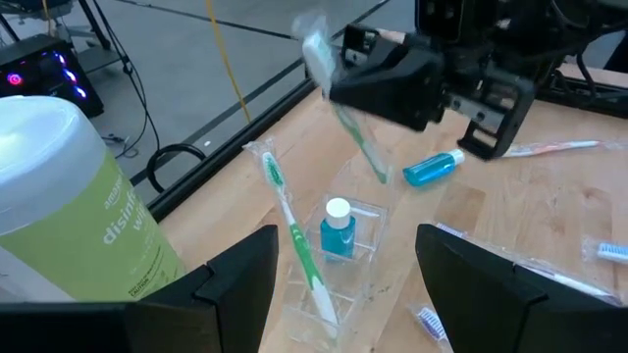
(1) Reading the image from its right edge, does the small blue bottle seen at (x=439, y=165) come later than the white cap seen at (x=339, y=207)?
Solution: no
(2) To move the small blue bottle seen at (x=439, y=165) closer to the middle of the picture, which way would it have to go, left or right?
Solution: left
